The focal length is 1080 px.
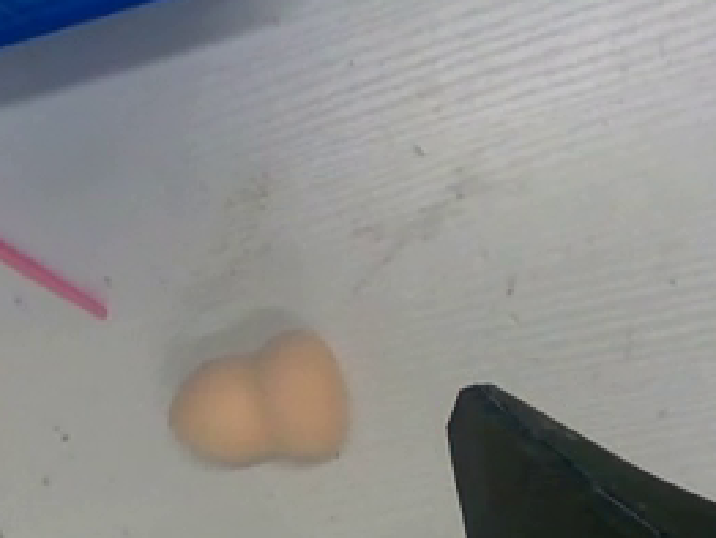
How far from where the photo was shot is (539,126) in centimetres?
35.6

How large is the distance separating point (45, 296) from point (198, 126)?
79 mm

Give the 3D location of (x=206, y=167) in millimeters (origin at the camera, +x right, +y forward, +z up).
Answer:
(-51, 362, 34)

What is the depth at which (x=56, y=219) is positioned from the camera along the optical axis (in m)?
0.37

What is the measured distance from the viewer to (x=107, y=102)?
1.200 ft

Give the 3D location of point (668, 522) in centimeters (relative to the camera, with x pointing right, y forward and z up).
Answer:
(2.6, 9.9, -2.2)

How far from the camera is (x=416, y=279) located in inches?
14.04

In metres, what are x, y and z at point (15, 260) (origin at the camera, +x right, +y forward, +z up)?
(-0.119, 0.365, 0.003)

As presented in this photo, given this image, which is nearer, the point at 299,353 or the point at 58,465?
the point at 299,353

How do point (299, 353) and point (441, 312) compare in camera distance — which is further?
point (441, 312)

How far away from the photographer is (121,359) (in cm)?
36.2

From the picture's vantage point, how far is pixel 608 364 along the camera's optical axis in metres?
0.35

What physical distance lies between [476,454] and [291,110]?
23.5cm

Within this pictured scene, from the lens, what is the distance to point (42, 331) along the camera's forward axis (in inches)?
14.35

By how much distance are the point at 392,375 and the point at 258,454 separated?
0.05 m

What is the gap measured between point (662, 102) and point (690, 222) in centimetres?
3.8

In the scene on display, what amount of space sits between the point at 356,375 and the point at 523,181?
81 mm

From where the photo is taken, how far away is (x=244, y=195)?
0.36 metres

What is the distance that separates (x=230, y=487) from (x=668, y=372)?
0.467 ft

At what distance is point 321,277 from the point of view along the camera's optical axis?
0.36 m

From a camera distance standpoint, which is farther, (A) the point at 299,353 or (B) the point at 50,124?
(B) the point at 50,124
